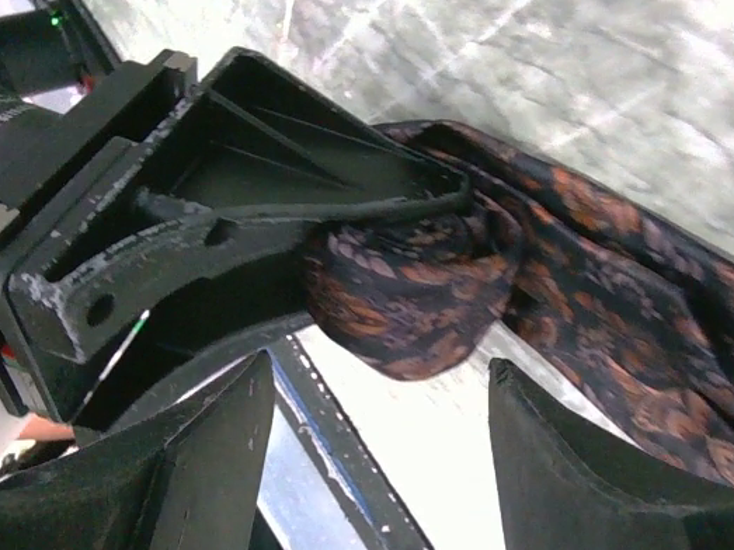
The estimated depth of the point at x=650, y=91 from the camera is one hundred thirty-two millimetres.
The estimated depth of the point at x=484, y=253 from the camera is one hundred seventy-one millimetres.
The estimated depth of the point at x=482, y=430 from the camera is two hundred fifty-four millimetres.
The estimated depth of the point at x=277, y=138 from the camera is one hundred seventy millimetres.
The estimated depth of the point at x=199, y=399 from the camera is one hundred fifteen millimetres.
